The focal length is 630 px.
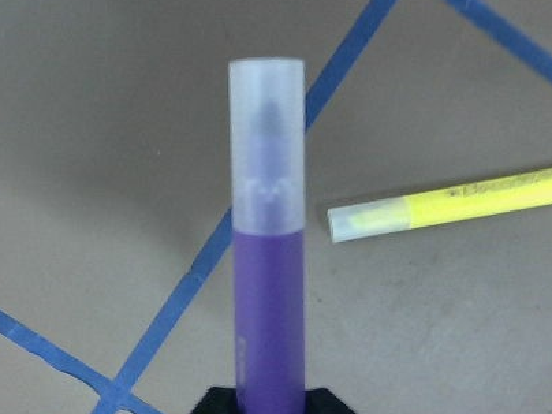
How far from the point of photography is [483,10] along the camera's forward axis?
10.67 inches

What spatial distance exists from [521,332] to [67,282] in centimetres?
20.9

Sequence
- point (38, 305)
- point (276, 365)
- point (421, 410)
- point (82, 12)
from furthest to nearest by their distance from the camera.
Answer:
1. point (421, 410)
2. point (38, 305)
3. point (82, 12)
4. point (276, 365)

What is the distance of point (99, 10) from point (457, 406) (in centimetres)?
24.3

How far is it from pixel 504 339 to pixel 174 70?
0.194 m

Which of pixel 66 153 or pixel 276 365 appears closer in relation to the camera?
pixel 276 365

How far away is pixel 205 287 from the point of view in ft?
0.939

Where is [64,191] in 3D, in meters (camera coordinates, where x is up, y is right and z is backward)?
(0.007, -0.093, -0.271)

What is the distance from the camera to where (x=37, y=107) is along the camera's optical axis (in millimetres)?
263

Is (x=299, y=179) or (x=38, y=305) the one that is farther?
(x=38, y=305)

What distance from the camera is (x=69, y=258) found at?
0.277m

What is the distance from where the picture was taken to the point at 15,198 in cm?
27.0

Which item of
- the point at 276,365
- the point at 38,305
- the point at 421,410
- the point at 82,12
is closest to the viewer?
the point at 276,365

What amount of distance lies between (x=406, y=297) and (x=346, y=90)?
9.8 centimetres

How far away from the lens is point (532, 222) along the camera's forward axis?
292mm

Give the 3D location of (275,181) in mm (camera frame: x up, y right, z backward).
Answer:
(6, 0, -147)

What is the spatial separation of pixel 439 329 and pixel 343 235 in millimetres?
66

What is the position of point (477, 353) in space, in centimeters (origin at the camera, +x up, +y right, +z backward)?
(-6.8, 9.3, -30.4)

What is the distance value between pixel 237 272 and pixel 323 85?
0.141 m

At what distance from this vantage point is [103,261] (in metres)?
0.279

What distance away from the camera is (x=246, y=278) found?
0.149 metres

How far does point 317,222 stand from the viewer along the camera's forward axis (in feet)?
0.927

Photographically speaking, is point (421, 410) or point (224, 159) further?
point (421, 410)
